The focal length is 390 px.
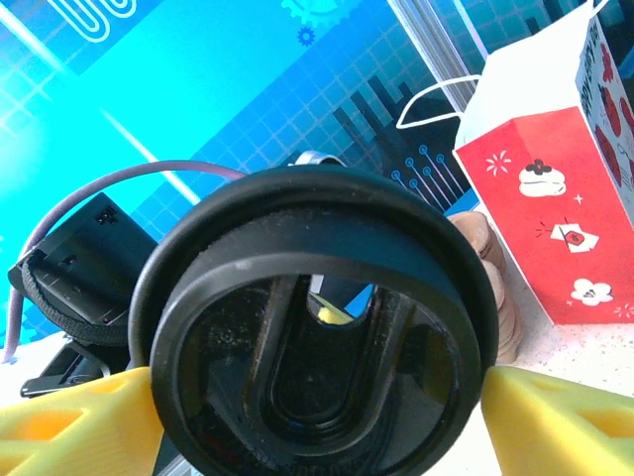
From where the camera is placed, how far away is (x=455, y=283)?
0.09 m

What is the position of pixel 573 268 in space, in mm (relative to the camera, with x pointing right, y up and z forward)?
(257, -26, 387)

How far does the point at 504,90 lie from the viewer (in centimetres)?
37.7

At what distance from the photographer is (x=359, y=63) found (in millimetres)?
681

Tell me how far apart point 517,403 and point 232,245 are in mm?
66

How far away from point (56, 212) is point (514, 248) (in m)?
0.40

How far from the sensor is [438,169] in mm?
778

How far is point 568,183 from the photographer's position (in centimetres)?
33.3

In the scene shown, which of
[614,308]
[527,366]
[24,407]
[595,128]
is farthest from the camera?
[527,366]

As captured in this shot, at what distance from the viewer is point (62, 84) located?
56.9cm

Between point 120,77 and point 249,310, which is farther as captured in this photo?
point 120,77

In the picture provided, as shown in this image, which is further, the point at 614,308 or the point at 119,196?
the point at 119,196

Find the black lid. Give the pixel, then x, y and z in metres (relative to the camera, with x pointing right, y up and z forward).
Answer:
(297,248), at (-0.004, -0.001, 0.071)

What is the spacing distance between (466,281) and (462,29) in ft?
2.26

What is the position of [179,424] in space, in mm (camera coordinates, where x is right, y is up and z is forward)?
(-31, -41, 86)

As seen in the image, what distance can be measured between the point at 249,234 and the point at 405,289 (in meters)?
0.03

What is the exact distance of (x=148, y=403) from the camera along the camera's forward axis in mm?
84

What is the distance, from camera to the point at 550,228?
1.216 feet
